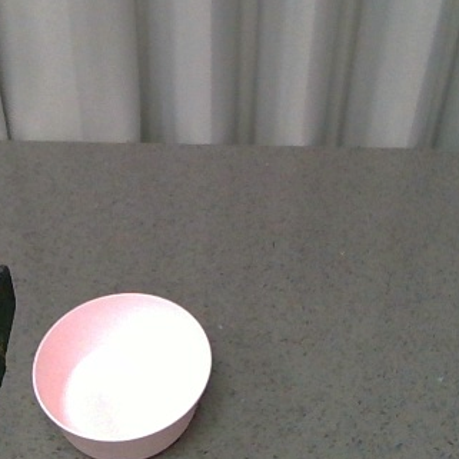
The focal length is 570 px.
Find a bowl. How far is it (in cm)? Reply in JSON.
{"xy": [123, 363], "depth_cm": 44.2}
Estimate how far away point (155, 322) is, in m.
0.44
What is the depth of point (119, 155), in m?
0.71
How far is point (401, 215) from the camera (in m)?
0.60
